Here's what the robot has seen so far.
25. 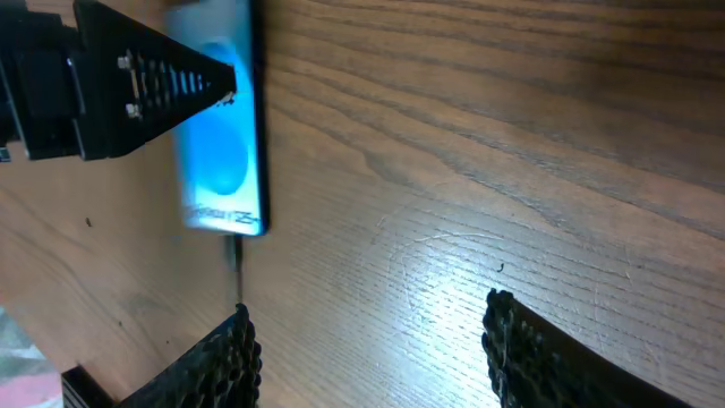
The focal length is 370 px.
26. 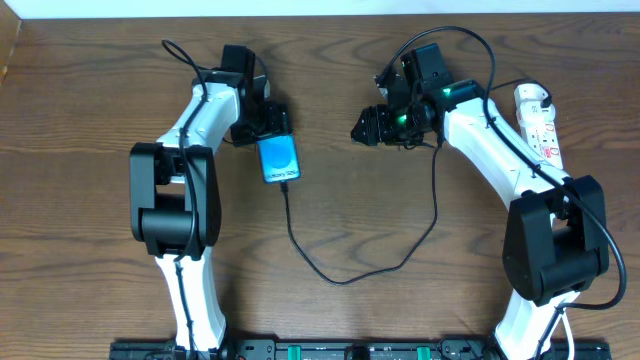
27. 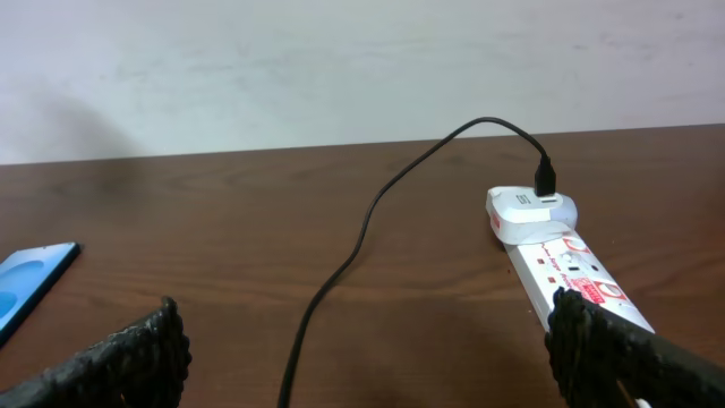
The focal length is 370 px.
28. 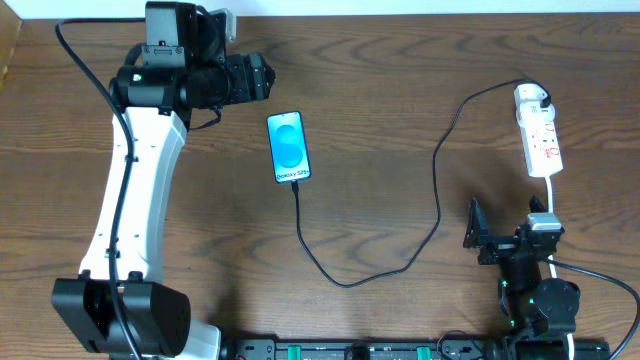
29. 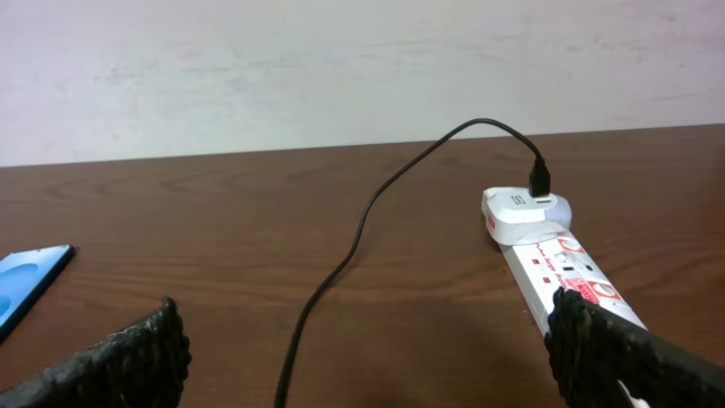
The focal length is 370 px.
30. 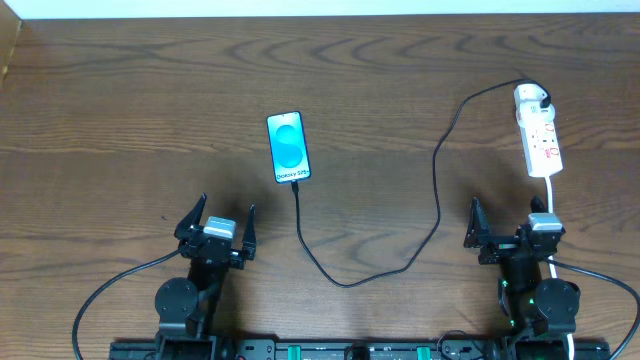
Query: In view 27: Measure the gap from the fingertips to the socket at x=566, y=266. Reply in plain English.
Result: The distance from the fingertips to the socket at x=566, y=266 is 10.3 inches.
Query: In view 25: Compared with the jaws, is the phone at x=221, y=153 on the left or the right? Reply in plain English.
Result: Compared with the jaws, the phone at x=221, y=153 is off to the left.
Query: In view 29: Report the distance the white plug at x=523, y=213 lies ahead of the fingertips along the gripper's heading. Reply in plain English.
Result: The gripper's remaining advance to be level with the white plug at x=523, y=213 is 8.4 inches.
